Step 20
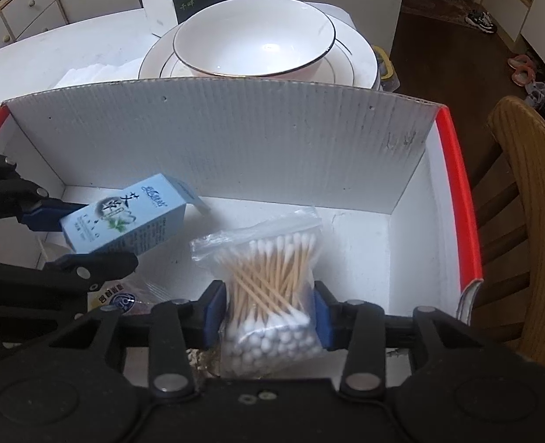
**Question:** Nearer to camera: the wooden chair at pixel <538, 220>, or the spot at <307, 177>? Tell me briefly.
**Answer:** The spot at <307, 177>, by the look of it.

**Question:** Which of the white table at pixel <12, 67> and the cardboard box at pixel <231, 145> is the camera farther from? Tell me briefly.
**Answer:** The white table is the farther one.

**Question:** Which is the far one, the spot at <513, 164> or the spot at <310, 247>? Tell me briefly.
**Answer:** I think the spot at <513, 164>.

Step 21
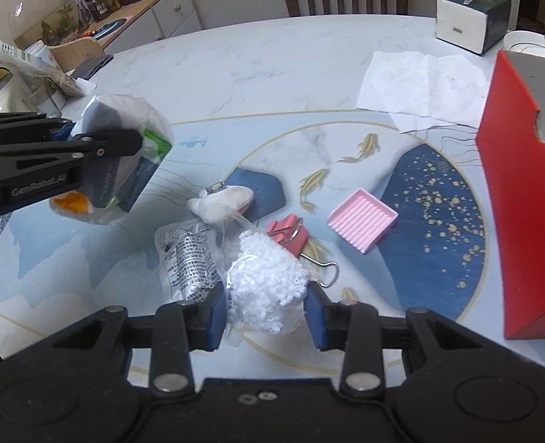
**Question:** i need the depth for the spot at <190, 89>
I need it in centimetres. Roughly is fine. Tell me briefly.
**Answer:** 44 cm, roughly.

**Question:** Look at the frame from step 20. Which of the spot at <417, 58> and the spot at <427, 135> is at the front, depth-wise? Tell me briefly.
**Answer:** Pretty sure it's the spot at <427, 135>.

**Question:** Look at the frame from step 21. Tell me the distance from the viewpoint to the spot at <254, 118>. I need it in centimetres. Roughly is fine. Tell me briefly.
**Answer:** 36 cm, roughly.

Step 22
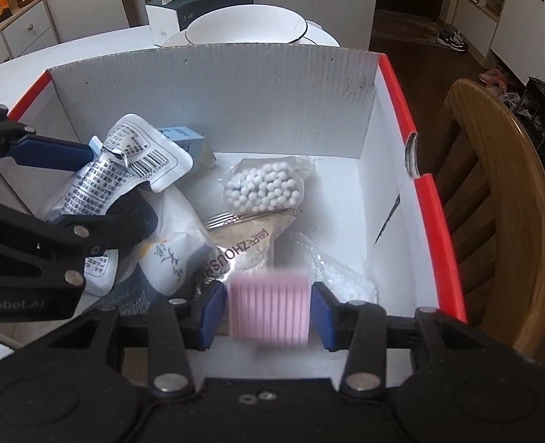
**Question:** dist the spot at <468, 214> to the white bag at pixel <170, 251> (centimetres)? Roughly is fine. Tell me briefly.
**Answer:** About 38 cm apart.

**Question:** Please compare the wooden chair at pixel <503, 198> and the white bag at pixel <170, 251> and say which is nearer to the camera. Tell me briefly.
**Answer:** The white bag is in front.

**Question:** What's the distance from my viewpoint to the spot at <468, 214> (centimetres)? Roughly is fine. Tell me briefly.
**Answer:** 38 cm or so.

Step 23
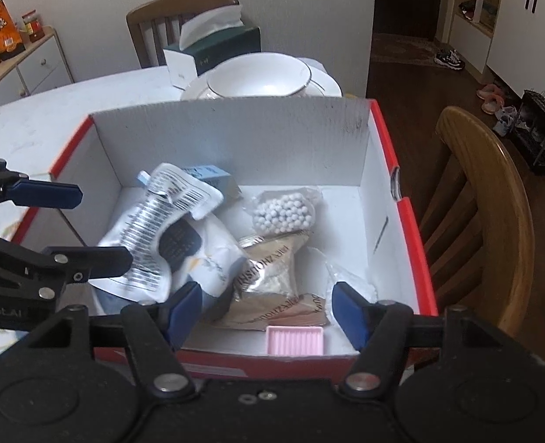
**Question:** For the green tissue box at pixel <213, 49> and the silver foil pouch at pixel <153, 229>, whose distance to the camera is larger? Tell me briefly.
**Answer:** The green tissue box, by depth.

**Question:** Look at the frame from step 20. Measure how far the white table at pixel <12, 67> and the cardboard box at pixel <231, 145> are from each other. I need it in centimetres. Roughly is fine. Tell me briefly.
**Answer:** They're about 51 cm apart.

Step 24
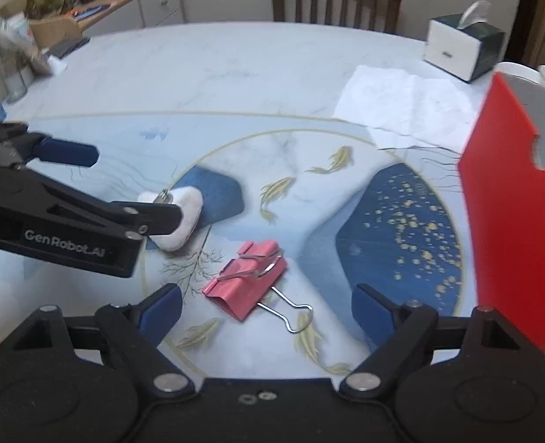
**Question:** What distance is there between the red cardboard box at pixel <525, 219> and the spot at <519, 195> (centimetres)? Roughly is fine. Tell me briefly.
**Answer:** Around 2 cm, point to point.

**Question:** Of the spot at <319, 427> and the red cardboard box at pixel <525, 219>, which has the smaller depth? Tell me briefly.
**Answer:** the spot at <319, 427>

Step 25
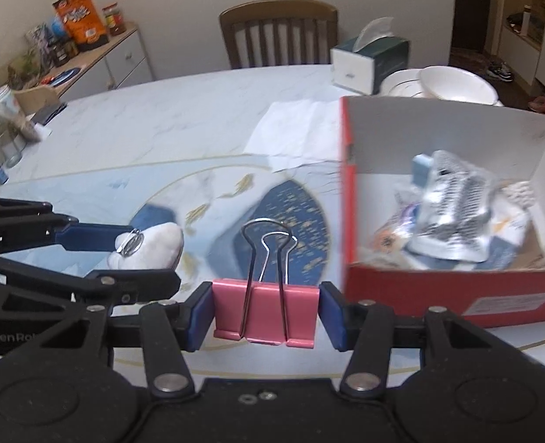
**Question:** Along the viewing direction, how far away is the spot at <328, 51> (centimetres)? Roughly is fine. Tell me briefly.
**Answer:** 107 cm from the camera.

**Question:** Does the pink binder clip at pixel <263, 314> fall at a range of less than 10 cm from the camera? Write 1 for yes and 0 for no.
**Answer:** 0

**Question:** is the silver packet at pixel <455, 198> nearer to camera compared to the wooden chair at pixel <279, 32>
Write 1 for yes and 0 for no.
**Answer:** 1

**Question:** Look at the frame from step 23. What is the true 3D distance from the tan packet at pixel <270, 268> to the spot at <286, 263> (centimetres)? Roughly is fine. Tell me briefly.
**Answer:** They're about 1 cm apart.

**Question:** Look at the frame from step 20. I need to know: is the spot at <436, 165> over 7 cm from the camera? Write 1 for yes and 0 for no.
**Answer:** 1

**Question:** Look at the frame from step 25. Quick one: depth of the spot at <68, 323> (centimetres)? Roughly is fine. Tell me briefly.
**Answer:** 7 cm.

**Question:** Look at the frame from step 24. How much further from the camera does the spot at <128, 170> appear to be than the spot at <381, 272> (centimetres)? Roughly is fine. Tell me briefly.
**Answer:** Looks like 7 cm.

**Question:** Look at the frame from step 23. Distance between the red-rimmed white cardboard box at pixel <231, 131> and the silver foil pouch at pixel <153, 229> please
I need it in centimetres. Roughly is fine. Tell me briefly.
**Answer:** Somewhere around 13 cm.

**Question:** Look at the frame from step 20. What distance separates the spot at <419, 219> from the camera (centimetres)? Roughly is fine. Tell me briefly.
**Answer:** The spot at <419, 219> sits about 16 cm away.

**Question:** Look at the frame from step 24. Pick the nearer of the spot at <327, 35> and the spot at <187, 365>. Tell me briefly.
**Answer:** The spot at <187, 365> is closest.

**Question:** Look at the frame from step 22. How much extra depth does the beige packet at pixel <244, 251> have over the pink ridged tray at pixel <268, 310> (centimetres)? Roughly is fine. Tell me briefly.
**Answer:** The gap is 3 cm.

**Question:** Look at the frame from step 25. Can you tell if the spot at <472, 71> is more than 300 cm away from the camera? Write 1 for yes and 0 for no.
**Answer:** 0

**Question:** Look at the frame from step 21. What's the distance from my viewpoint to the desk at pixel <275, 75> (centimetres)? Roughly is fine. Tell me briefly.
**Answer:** It's about 41 cm away.

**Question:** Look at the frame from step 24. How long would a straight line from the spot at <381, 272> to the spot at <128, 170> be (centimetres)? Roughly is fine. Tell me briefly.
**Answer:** It's about 24 cm.

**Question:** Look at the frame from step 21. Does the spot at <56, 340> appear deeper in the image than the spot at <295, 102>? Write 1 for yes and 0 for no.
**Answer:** 0

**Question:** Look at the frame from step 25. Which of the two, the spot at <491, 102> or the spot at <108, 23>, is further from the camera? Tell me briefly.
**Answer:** Farther: the spot at <108, 23>

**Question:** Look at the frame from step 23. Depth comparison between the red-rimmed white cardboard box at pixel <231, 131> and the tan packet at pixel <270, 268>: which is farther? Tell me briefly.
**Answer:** I'd go with the red-rimmed white cardboard box.

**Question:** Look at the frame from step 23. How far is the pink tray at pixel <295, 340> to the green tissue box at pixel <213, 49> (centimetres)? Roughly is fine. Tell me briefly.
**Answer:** Looks like 42 cm.

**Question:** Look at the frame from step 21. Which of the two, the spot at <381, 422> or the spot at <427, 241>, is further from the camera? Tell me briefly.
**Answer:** The spot at <427, 241> is more distant.

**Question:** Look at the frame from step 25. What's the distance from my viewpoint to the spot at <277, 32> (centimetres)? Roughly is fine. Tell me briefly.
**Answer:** Somewhere near 110 cm.

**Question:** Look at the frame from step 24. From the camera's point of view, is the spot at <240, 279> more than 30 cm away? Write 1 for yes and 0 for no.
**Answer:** 0

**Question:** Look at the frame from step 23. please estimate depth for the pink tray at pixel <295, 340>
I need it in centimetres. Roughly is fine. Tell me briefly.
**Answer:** About 24 cm from the camera.

